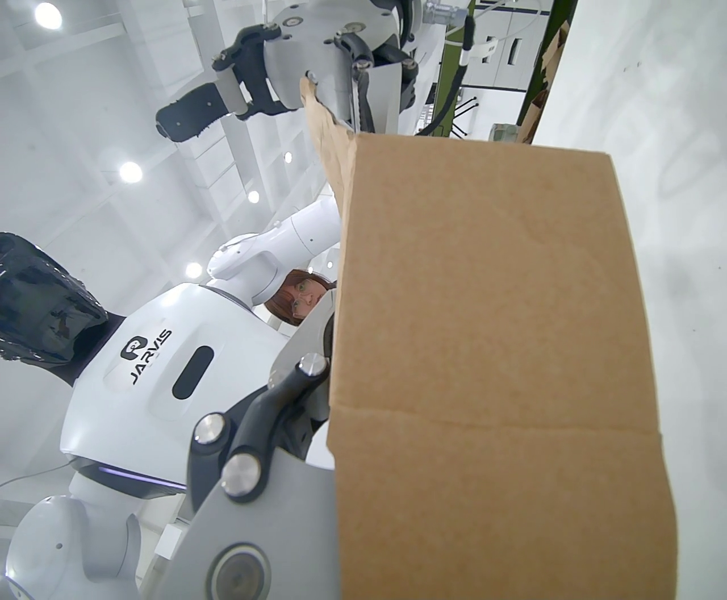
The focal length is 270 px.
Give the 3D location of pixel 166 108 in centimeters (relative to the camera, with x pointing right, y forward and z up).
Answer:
(-10.4, 14.2, 9.8)

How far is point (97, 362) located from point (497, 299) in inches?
18.43

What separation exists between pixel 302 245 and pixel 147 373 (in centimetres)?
31.8

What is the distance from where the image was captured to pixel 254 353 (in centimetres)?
38.3

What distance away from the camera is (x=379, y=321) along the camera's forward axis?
0.060 meters

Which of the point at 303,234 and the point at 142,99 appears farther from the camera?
the point at 142,99

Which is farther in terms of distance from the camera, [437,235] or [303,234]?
[303,234]

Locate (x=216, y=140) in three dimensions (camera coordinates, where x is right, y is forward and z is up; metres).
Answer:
(-2.246, 4.245, 2.350)

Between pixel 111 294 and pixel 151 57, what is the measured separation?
3.208 m

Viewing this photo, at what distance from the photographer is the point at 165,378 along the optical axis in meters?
0.313

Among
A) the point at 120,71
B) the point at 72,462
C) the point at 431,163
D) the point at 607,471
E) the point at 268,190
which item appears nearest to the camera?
the point at 607,471

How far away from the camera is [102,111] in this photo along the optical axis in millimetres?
3209

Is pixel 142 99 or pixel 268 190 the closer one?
pixel 142 99

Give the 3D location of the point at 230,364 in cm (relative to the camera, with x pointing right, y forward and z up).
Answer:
(-16.8, 36.0, -10.4)

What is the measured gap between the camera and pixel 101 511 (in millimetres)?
296

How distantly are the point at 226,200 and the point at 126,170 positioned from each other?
1.428 meters

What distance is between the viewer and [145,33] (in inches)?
123.92

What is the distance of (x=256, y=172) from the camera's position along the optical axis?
198.59 inches

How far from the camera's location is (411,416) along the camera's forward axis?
0.052 metres

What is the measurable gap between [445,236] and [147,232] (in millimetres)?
4881

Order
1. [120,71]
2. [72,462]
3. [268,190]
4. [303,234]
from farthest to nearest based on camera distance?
[268,190] > [120,71] > [303,234] > [72,462]

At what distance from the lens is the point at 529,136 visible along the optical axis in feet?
2.325

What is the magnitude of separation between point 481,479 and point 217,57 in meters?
0.212
